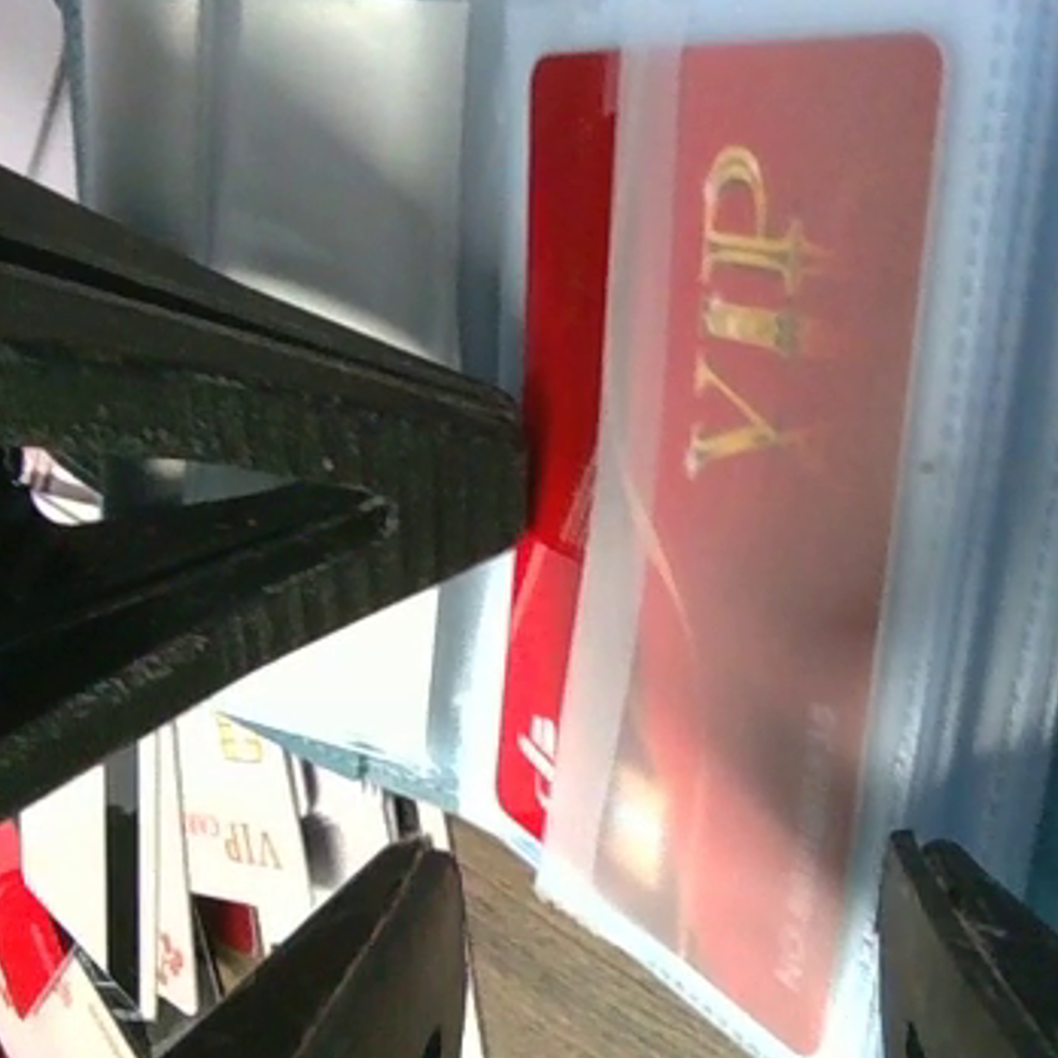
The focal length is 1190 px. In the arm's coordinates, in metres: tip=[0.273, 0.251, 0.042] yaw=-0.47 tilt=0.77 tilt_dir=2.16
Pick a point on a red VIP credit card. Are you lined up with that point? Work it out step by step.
Red VIP credit card: at (767, 354)
Going straight down, the gripper lands at: (758, 865)
Error right in the picture ~ 0.001 m
Error up in the picture ~ 0.044 m
Picture right, in the arm's axes = (cos(yaw), sin(yaw)) = (cos(-0.47), sin(-0.47)) = (0.892, -0.453)
Picture up, in the arm's axes = (-sin(yaw), cos(yaw)) = (0.453, 0.892)
Move = error right * picture right + error up * picture up = 0.001 * (0.892, -0.453) + 0.044 * (0.453, 0.892) = (0.021, 0.039) m
Goal = tip + move = (0.273, 0.251) + (0.021, 0.039) = (0.294, 0.290) m
Length of the move = sqrt(0.021**2 + 0.039**2) = 0.044 m
Lined up (within 0.02 m)? 0.044 >= 0.02, so no
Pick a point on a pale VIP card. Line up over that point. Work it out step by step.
Pale VIP card: at (241, 810)
Going straight down, the gripper lands at: (758, 865)
Error right in the picture ~ -0.103 m
Error up in the picture ~ -0.023 m (as if seen from straight overhead; perspective puts the point's pixel above the landing spot)
Picture right, in the arm's axes = (cos(yaw), sin(yaw)) = (cos(-0.47), sin(-0.47)) = (0.892, -0.453)
Picture up, in the arm's axes = (-sin(yaw), cos(yaw)) = (0.453, 0.892)
Move = error right * picture right + error up * picture up = -0.103 * (0.892, -0.453) + (-0.023) * (0.453, 0.892) = (-0.102, 0.026) m
Goal = tip + move = (0.273, 0.251) + (-0.102, 0.026) = (0.171, 0.277) m
Length of the move = sqrt((-0.102)**2 + 0.026**2) = 0.105 m
Lined up already (within 0.02 m)? 0.105 >= 0.02, so no
